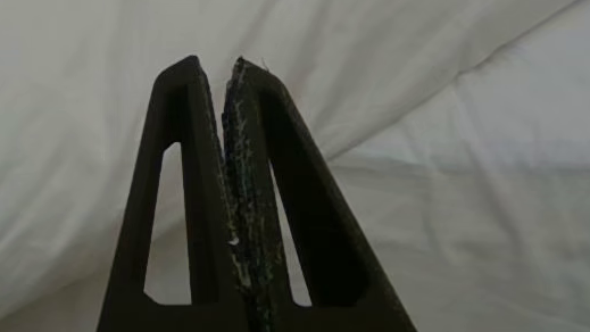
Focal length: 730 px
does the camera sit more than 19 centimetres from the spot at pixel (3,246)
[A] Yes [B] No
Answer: A
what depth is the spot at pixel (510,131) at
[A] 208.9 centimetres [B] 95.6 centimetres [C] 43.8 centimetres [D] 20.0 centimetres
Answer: C
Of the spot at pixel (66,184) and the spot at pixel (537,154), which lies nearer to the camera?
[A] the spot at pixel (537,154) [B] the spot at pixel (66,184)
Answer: B
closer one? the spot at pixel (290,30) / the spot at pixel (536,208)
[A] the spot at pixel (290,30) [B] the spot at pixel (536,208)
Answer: A
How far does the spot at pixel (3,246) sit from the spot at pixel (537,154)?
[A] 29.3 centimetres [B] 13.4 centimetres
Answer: A
